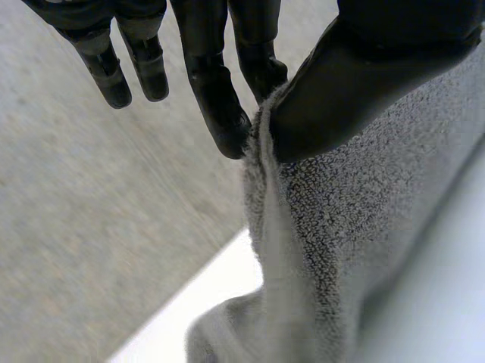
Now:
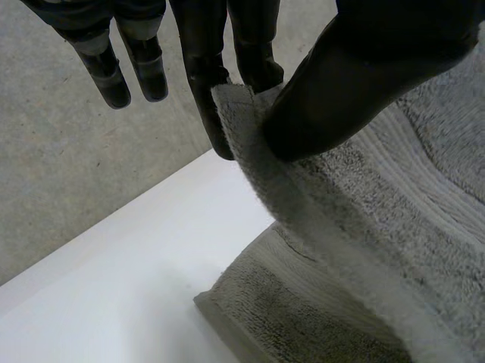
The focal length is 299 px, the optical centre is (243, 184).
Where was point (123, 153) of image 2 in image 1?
[141, 266]
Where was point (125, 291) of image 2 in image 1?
out of view
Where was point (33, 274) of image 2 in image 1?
out of view
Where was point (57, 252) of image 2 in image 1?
out of view
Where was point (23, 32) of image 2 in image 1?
[44, 176]
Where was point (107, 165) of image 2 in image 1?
[128, 282]
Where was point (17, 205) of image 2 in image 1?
[40, 343]
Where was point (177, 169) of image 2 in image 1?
[198, 270]
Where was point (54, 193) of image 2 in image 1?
[77, 323]
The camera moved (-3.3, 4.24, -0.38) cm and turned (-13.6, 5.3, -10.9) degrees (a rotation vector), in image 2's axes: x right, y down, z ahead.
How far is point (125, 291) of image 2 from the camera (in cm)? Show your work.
Match in image 1: out of view, so can't triangulate
Depth ≈ 36.9 cm
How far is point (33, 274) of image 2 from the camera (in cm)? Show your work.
Match in image 1: out of view, so can't triangulate
Depth ≈ 51.4 cm
